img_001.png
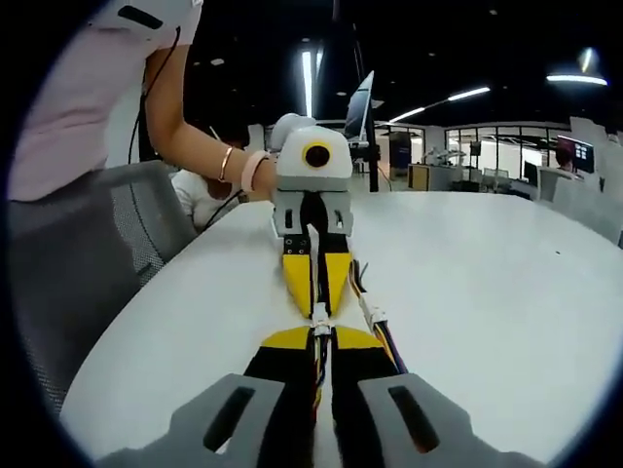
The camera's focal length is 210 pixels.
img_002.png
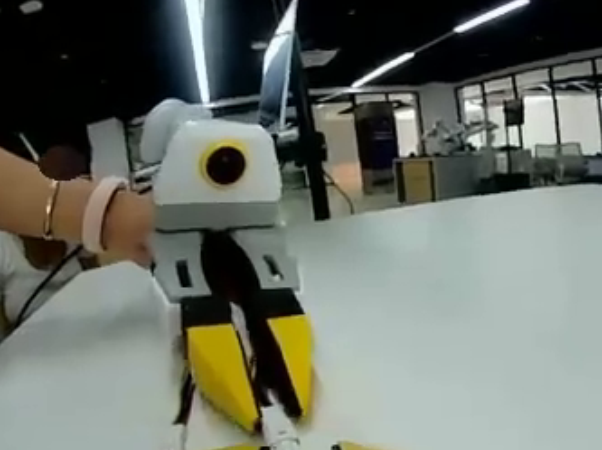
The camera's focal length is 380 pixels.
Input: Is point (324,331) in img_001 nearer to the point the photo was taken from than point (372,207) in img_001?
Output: Yes
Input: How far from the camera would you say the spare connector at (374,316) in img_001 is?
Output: Around 13.0 cm
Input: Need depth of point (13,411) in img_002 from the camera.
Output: Around 16.8 cm
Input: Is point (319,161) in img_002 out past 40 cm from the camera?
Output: Yes
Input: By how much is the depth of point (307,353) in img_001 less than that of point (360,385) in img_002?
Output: 9.2 cm
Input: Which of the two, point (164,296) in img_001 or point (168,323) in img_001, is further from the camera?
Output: Point (164,296) in img_001
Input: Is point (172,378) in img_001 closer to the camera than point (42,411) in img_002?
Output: Yes
